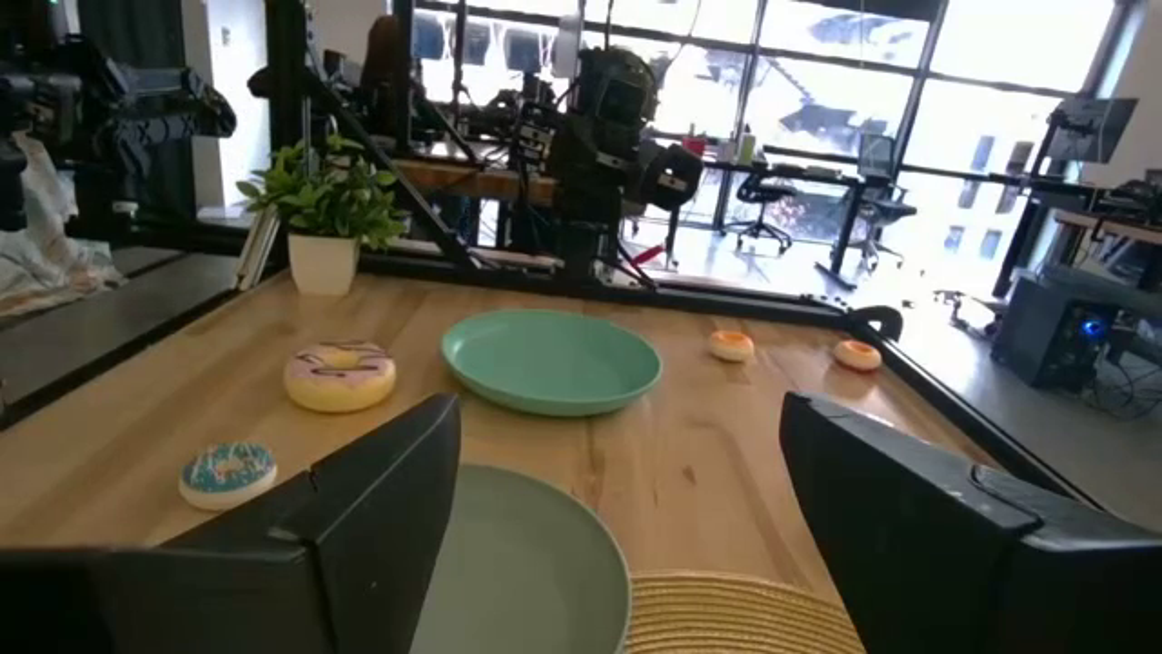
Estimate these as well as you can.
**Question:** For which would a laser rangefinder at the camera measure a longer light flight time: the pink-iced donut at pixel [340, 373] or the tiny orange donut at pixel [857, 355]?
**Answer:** the tiny orange donut

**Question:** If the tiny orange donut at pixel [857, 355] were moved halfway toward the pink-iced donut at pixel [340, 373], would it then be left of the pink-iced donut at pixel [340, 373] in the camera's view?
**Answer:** no

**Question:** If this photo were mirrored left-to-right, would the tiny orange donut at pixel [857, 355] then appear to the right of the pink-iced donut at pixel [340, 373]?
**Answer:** no

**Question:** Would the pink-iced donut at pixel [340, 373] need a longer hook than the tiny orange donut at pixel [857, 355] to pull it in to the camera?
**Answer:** no

